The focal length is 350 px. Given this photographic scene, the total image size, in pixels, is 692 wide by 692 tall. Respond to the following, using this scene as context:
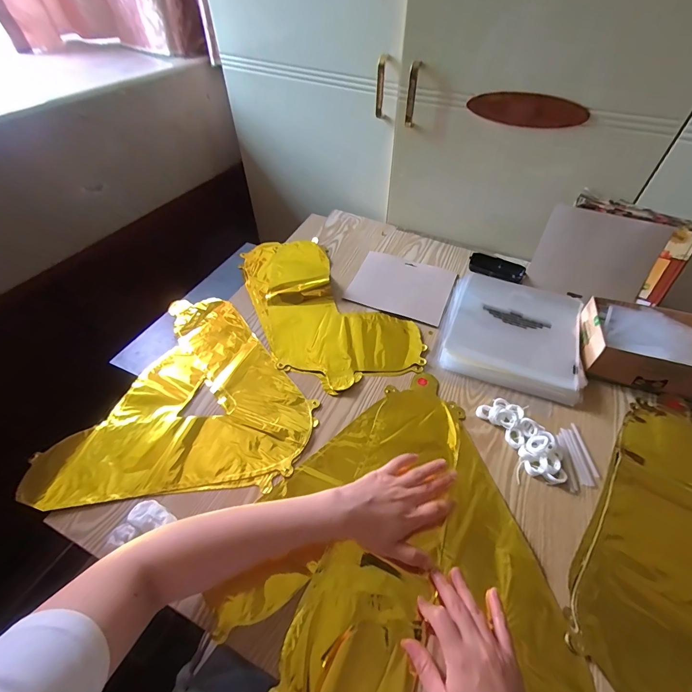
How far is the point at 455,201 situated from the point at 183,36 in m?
0.941

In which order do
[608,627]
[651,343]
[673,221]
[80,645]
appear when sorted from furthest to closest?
1. [673,221]
2. [651,343]
3. [608,627]
4. [80,645]

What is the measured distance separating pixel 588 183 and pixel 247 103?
0.896 meters

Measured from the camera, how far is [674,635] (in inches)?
13.81

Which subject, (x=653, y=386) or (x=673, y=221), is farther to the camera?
(x=673, y=221)

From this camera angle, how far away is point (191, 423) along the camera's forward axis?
517 millimetres

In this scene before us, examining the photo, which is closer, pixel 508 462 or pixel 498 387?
pixel 508 462

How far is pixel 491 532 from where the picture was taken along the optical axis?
0.424 metres

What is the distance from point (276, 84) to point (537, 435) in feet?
3.728

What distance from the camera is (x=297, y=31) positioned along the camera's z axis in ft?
3.598

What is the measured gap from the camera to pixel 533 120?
24.07 inches

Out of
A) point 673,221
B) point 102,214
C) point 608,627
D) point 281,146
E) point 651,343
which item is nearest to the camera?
point 608,627

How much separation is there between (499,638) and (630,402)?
0.405m

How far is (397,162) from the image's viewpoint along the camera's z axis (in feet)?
2.555

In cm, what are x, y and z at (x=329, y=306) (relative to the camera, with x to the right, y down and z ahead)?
(-3.2, -7.7, 68.0)

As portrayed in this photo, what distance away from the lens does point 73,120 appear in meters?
0.748

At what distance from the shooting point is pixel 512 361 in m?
0.581

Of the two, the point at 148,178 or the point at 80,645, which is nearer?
the point at 80,645

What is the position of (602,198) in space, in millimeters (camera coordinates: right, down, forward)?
(482, -277, 652)

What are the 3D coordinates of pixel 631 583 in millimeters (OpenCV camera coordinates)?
(316, 262, 387)

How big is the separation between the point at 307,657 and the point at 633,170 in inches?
33.82

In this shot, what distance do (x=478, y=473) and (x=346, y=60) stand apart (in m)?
1.396

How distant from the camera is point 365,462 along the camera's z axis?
0.482 metres
